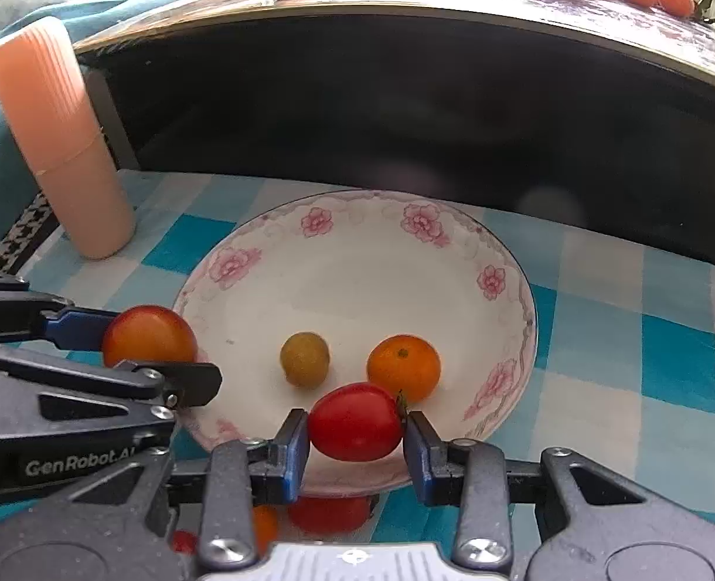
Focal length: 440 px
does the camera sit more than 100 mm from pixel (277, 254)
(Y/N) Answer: Y.
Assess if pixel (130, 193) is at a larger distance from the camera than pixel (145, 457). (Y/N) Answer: Y.
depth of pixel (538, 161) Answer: 242 mm.
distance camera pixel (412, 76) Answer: 229 mm.
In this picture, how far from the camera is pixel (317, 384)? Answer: 203 mm.
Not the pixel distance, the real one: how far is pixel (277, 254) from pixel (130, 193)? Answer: 206 mm.
